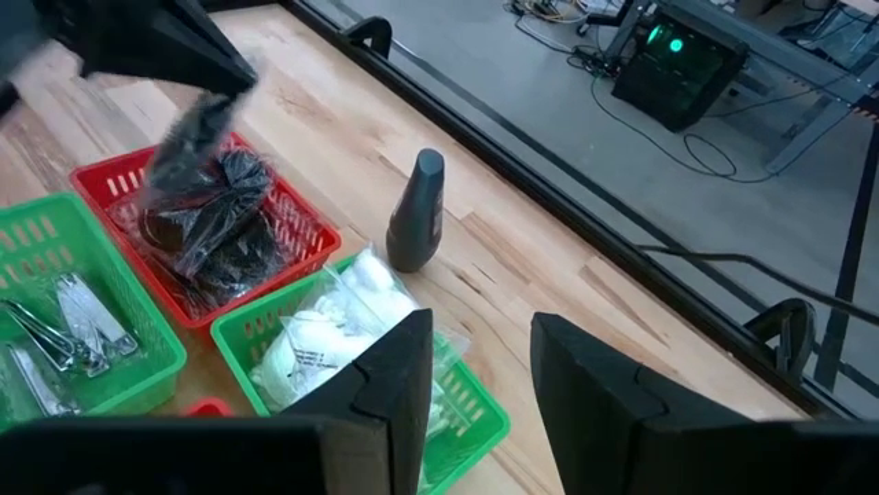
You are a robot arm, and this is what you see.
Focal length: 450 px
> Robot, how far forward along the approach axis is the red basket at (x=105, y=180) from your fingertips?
Roughly 21.2 centimeters ahead of the tips.
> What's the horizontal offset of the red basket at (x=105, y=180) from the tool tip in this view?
Probably 24.5 centimeters to the left.
